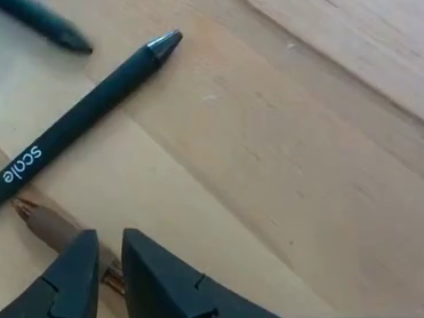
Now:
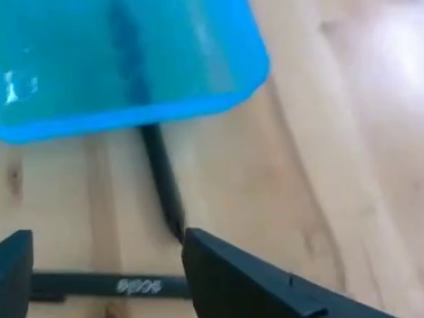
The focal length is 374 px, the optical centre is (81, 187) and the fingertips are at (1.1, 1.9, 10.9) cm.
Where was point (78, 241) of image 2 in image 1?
out of view
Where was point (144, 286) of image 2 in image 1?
[31, 159]
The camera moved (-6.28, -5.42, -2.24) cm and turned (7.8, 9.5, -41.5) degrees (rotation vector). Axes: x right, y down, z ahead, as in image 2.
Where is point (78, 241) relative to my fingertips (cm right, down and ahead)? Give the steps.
Match in image 1: out of view, so can't triangulate
Estimated depth: about 17.4 cm
Right of the camera = (x - centre x) * depth / focal length = (78 - 81) * 17.4 / 374 = -0.1 cm
Down from the camera = (y - centre y) * depth / focal length = (241 - 187) * 17.4 / 374 = 2.5 cm
Offset = (right, down, depth) - fingertips = (-0.1, 2.5, 17.4) - (1.1, 1.9, 10.9) = (-1.2, 0.6, 6.5) cm
Between the fingers? no
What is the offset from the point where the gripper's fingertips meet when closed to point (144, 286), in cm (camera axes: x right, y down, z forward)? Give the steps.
Match in image 1: (31, 159)
Lens distortion: small
Without the rotation = (31, 159) rotated by (-7.8, -9.5, 41.5) degrees = (-14, 157)
Disparity in x = -14 - 144 = -158 px
Pixels from centre = -14 - 81 = -95 px
Depth = (focal length * move right - pixels from centre * move ahead) / disparity = (374 * (-6.28) - (-95) * (-2.24)) / (-158) = (-2348.72 - 212.8) / (-158) = -2561.52 / (-158) = 16.2 cm
Right of the camera = (x - centre x) * depth / focal length = (144 - 81) * 16.2 / 374 = 2.7 cm
Down from the camera = (y - centre y) * depth / focal length = (286 - 187) * 16.2 / 374 = 4.3 cm
Offset = (right, down, depth) - fingertips = (2.7, 4.3, 16.2) - (1.1, 1.9, 10.9) = (1.6, 2.4, 5.3) cm
Between the fingers? no
